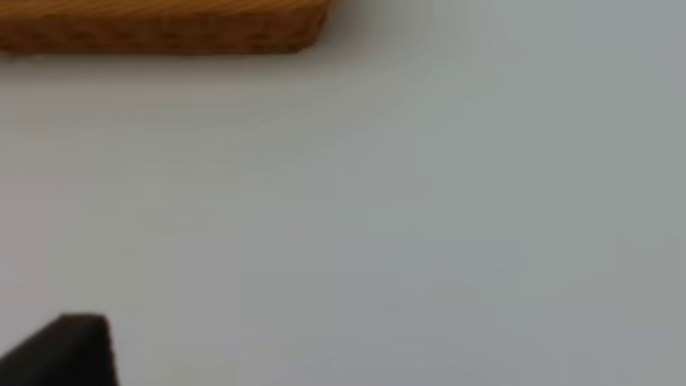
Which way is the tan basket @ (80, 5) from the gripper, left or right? Left
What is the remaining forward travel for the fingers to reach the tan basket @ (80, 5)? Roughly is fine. 14 inches
